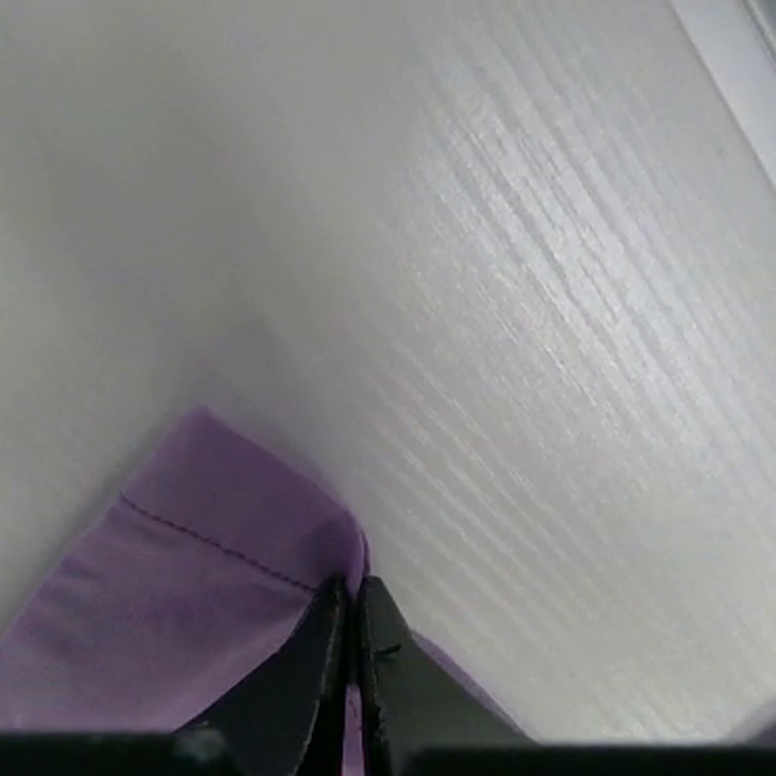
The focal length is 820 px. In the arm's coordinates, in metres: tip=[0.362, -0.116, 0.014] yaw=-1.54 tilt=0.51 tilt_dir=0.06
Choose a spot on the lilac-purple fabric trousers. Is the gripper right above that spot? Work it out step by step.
Lilac-purple fabric trousers: pixel (197, 574)
Going straight down, the gripper lands at: (349, 594)
Offset right in the picture ≈ -0.027 m
Offset up in the picture ≈ 0.006 m
Picture right, in the arm's axes = (cos(yaw), sin(yaw)) = (cos(-1.54), sin(-1.54)) = (0.031, -1.000)
Picture up, in the arm's axes = (-sin(yaw), cos(yaw)) = (1.000, 0.031)
Move = offset right × picture right + offset up × picture up = -0.027 × (0.031, -1.000) + 0.006 × (1.000, 0.031) = (0.005, 0.027) m
New position = tip + move = (0.362, -0.116) + (0.005, 0.027) = (0.367, -0.089) m
Length of the move = √(0.005² + 0.027²) = 0.027 m
Lined up (within 0.02 m)? 0.027 ≥ 0.02, so no
